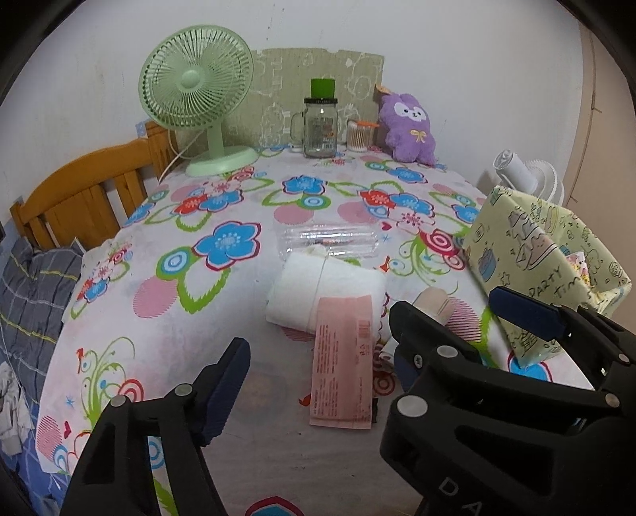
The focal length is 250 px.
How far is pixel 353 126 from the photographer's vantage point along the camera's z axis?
1.651ft

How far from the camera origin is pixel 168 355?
163 millimetres

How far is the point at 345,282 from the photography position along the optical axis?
0.629ft

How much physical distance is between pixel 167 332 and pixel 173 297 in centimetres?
4.0

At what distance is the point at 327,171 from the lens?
1.422 ft

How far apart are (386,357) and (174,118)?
48.0 cm

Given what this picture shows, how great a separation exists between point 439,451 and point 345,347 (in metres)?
0.118

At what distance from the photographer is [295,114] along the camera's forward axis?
0.527 m

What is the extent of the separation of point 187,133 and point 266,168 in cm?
30.2

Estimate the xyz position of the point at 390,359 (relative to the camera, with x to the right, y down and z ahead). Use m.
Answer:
(0.046, 0.054, 0.151)

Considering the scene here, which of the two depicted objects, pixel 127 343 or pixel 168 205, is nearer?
pixel 127 343

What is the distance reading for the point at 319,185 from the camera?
37.9 centimetres

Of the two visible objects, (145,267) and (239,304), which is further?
(145,267)

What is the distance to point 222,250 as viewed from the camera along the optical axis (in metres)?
0.256

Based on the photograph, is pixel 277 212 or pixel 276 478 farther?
pixel 277 212

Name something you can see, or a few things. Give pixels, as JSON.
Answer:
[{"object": "clear plastic pack", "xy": [328, 240]}, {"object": "white wall", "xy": [457, 59]}]

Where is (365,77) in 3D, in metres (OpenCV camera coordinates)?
(0.117, -0.521, 0.472)

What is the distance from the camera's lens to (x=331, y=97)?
412 millimetres
